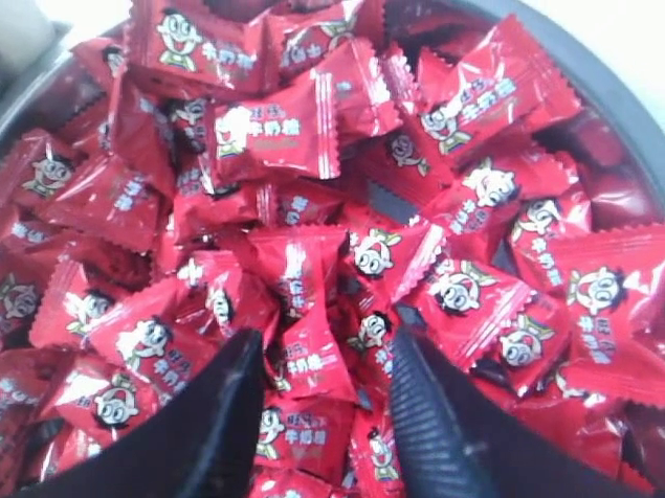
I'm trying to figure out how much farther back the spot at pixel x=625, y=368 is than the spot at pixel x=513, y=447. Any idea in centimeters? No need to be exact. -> 6 cm
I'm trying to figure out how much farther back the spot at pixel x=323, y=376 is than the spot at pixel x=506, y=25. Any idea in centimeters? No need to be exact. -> 2 cm
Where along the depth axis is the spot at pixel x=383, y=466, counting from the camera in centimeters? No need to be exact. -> 15 cm
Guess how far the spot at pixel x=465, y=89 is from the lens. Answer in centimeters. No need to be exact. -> 13 cm
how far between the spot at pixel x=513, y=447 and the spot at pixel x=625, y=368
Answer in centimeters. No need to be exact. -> 7 cm
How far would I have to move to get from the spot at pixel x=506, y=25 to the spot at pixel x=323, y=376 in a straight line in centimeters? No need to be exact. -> 10 cm
